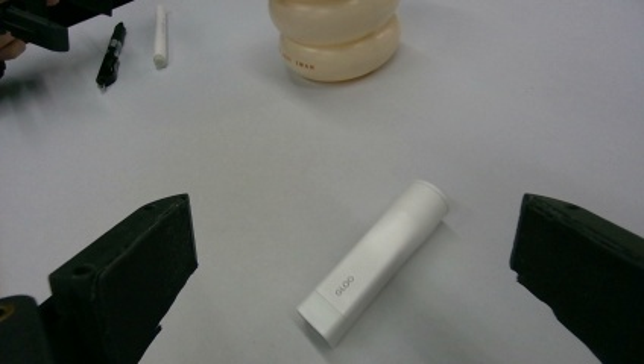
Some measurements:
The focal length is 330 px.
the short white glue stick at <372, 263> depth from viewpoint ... 15.5 cm
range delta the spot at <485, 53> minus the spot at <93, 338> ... 20.5 cm
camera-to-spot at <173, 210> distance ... 8.0 cm
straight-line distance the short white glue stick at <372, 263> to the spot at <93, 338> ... 11.7 cm
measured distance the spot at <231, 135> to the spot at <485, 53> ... 21.0 cm
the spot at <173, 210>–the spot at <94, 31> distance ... 48.9 cm
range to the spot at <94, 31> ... 43.5 cm
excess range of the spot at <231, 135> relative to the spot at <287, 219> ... 5.6 cm
